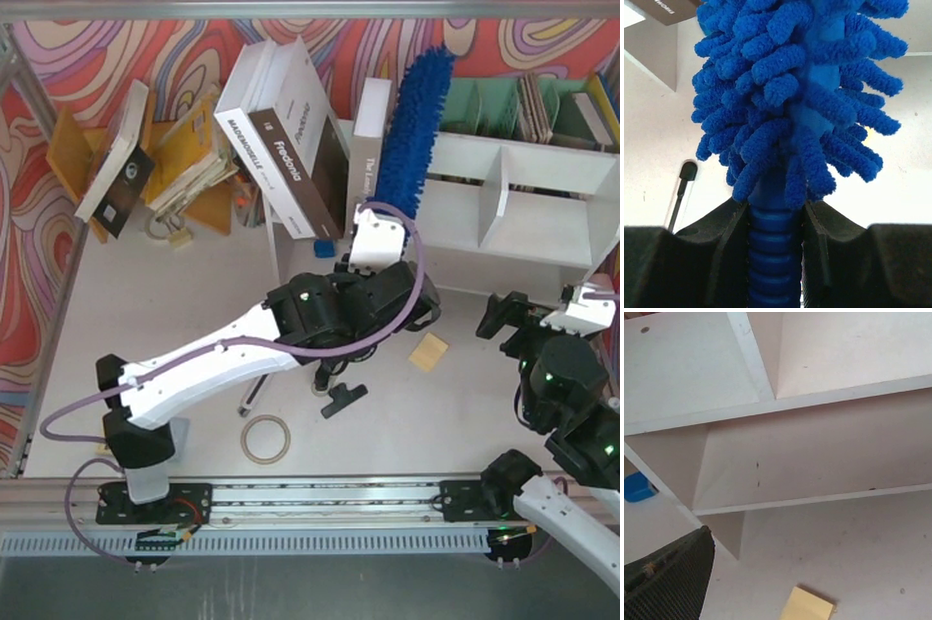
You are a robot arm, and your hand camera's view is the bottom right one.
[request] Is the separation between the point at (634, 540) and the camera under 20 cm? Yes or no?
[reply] no
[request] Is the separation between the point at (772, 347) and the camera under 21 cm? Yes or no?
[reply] no
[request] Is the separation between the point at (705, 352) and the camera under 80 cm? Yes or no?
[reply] yes
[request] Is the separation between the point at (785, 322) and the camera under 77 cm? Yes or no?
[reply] yes
